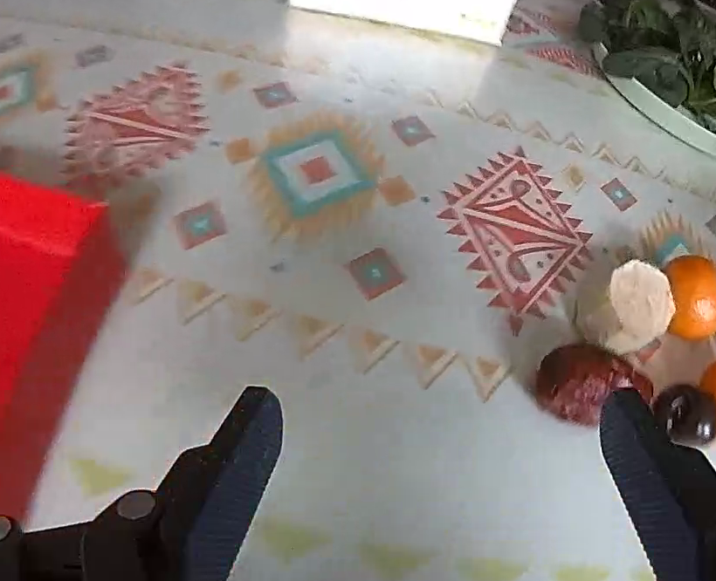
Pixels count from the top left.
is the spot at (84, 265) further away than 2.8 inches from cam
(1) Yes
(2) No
1

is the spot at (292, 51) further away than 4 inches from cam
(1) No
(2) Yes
2

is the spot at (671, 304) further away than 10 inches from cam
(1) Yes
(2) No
2

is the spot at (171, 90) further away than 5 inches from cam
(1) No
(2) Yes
2

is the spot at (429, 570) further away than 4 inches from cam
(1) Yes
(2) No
1

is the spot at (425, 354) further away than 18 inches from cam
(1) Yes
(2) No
2

